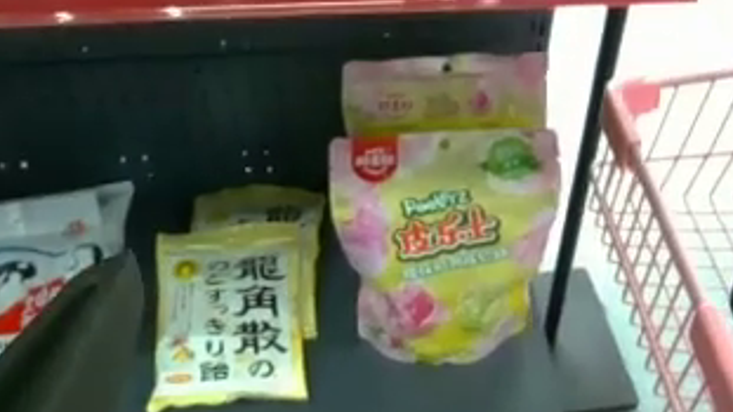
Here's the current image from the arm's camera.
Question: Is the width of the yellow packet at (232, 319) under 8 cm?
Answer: no

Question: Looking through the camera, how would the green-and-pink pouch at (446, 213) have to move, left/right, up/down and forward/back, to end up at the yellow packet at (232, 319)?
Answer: left 17.7 cm, down 8.1 cm and forward 9.1 cm

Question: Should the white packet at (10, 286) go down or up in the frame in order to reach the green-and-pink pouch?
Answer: up

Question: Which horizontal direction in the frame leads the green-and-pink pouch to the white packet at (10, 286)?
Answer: left

